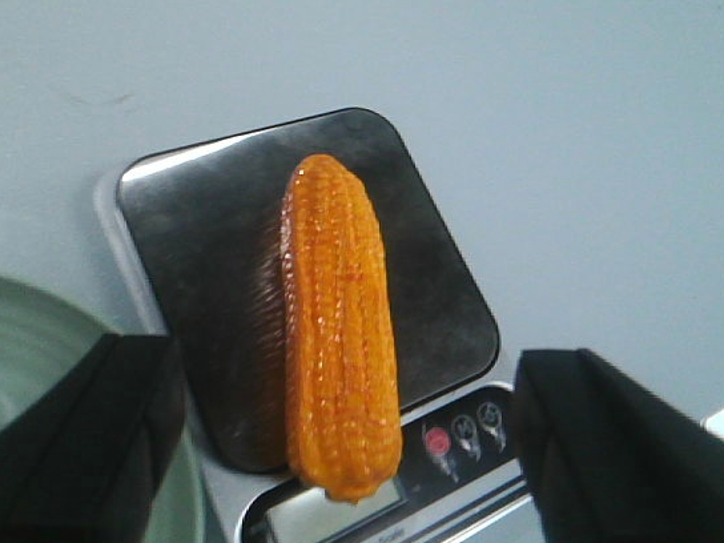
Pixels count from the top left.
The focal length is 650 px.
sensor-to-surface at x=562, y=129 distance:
16 inches
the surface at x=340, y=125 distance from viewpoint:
12 inches
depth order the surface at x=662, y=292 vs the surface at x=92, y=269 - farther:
The surface at x=662, y=292
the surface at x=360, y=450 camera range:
9 inches
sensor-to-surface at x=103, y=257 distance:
11 inches
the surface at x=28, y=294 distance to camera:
10 inches
